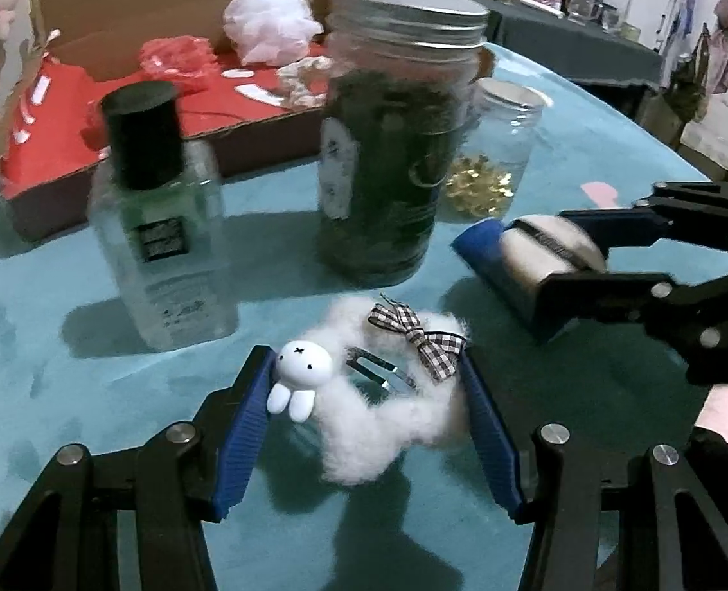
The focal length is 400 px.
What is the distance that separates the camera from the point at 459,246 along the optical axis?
0.683 ft

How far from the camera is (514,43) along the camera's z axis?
749 millimetres

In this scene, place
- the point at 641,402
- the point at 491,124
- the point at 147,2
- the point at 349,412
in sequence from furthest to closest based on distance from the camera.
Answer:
the point at 147,2, the point at 491,124, the point at 641,402, the point at 349,412

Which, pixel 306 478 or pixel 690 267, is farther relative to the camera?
pixel 690 267

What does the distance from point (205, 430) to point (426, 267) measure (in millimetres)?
144

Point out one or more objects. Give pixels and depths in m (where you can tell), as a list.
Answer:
- checked bow [441,354]: 0.114 m
- clear black-capped bottle [157,216]
- teal desk [15,358]

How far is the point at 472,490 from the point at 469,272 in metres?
0.111

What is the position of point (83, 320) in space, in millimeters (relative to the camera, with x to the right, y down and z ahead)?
(-131, 15, 152)

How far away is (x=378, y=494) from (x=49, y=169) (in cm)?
25.9

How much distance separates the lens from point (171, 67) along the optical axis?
0.865 ft

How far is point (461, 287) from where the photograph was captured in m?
0.194

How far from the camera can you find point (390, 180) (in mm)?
142

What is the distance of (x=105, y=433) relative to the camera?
124 millimetres

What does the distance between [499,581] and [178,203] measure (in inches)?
6.45

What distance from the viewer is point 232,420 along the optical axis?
0.276 ft

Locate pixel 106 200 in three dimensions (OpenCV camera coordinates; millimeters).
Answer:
(-75, -26, 96)

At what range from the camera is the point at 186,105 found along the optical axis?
10.97 inches

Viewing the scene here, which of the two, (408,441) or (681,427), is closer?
(408,441)
